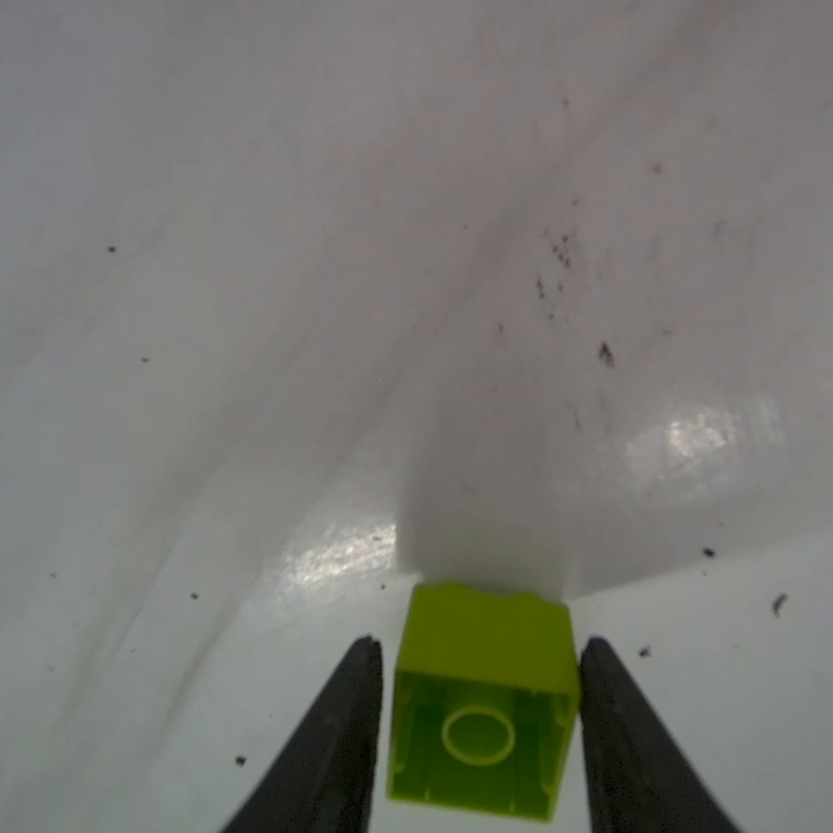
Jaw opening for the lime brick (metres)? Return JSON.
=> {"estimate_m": 0.032}
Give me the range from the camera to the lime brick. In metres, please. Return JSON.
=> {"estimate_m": 0.088}
